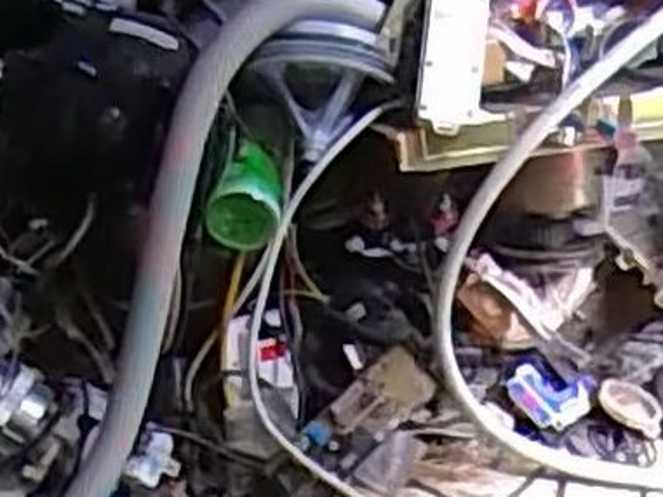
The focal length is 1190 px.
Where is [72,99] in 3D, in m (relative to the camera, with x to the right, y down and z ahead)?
(-0.238, -0.136, 1.070)

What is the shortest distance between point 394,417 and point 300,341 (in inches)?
5.34

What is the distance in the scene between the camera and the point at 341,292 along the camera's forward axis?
1205 millimetres

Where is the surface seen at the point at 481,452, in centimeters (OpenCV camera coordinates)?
(14.3, 19.6, 116.2)

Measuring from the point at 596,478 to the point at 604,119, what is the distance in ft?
1.11

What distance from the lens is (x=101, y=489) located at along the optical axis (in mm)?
1072

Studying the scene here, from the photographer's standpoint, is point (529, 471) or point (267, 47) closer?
point (267, 47)

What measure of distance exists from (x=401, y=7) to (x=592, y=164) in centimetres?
25.0

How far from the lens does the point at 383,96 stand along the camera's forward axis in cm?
105.6

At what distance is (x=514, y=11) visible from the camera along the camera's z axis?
1.17m

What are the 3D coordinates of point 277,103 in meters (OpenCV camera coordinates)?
(-0.049, -0.132, 1.075)

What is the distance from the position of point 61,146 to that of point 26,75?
77 millimetres

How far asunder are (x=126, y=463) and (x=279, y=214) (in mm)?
269

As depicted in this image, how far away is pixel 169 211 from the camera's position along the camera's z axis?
109.5cm

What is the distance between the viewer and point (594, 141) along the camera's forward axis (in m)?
1.06

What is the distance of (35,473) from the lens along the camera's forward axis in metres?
1.06

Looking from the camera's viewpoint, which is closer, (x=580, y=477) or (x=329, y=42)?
(x=329, y=42)

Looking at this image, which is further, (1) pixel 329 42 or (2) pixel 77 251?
(2) pixel 77 251

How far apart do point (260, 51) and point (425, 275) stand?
0.27 meters

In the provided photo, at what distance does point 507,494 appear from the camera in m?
1.15

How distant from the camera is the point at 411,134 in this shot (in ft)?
3.44
